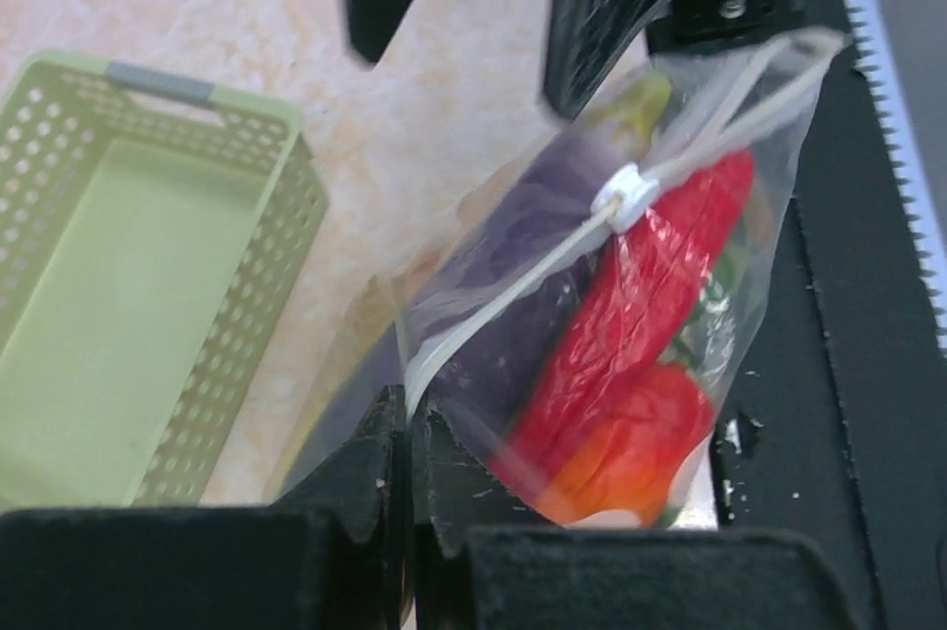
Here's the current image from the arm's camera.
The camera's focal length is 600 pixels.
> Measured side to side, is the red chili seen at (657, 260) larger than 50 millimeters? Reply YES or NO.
NO
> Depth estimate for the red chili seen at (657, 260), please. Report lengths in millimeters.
Estimated at 159 millimeters.
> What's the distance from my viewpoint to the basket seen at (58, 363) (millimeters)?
413 millimeters, roughly.
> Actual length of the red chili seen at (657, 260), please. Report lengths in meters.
My estimate is 0.094 meters.
